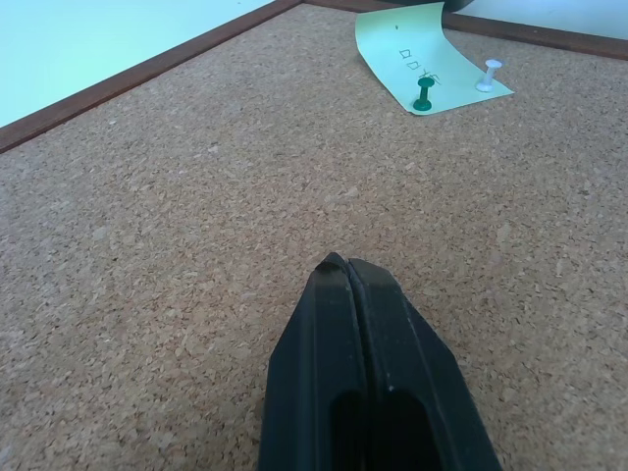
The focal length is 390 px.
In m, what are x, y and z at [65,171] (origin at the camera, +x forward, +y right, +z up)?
(0.153, -0.100, 0.030)

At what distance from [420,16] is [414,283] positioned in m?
0.159

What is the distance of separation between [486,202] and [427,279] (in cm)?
3.8

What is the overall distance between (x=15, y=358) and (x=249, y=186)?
83 millimetres

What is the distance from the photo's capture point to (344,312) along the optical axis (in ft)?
0.243

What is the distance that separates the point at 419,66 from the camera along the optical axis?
7.38 inches

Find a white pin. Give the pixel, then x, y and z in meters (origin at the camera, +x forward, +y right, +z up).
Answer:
[488,74], at (0.170, 0.080, 0.077)

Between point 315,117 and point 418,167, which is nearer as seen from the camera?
point 418,167

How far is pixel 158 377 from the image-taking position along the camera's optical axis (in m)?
0.093

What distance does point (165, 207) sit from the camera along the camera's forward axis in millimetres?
132

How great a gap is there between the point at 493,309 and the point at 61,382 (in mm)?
110

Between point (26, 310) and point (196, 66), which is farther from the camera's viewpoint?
point (196, 66)

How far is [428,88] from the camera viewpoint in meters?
0.173

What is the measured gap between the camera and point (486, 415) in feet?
0.271

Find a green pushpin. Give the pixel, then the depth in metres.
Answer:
(424,96), 0.162 metres

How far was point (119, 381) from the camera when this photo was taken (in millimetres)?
92

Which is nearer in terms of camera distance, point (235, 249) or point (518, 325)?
point (518, 325)

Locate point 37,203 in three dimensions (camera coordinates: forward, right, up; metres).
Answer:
(0.140, -0.102, 0.015)

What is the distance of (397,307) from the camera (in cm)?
7.6
